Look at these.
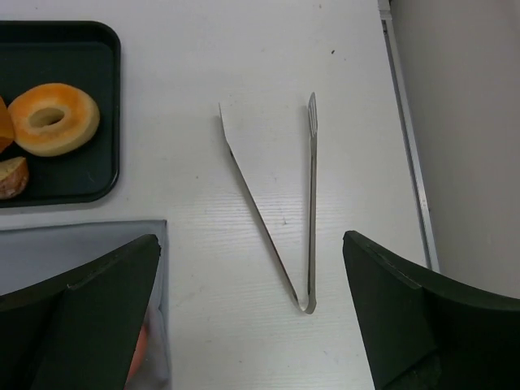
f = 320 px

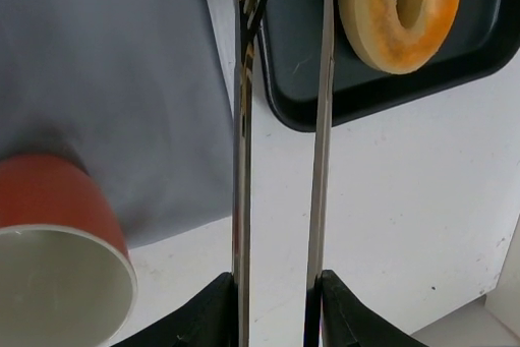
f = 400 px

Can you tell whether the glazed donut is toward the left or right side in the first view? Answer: left
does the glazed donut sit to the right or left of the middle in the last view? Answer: right
